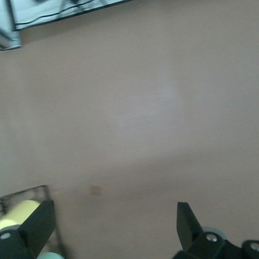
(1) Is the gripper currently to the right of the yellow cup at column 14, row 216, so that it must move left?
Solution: yes
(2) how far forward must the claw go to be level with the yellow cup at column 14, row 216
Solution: About 250 mm.
